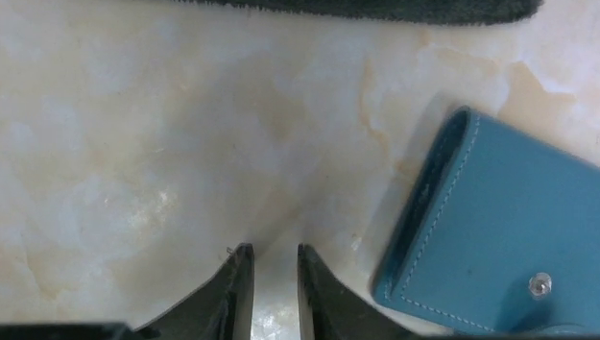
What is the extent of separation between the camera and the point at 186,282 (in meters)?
0.148

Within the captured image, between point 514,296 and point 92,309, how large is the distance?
15.2 cm

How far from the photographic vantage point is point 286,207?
0.151 m

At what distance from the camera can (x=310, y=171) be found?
0.150 metres

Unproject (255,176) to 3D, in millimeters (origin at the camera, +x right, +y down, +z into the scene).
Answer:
(-16, 2, 147)

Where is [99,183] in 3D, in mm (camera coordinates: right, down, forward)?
(-68, 5, 136)

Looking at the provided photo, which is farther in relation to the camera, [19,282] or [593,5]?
[593,5]

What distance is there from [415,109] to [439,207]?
0.037m

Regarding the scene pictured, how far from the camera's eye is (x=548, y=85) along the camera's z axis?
164 millimetres

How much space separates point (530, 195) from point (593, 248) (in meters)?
0.034

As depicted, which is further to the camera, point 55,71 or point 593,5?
point 593,5

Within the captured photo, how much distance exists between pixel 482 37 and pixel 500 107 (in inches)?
1.04

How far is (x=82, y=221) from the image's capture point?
0.450 feet

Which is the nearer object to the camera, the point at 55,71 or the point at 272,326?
the point at 55,71

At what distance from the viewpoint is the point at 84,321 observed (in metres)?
0.141

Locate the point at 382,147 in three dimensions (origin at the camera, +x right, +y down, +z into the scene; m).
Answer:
(0.030, -0.008, 0.155)

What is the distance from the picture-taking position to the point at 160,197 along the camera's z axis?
0.141m

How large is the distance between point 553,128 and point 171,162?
0.146 m

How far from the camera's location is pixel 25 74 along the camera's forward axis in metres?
0.127

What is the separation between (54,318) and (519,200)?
169mm

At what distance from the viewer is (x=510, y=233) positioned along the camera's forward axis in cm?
14.7
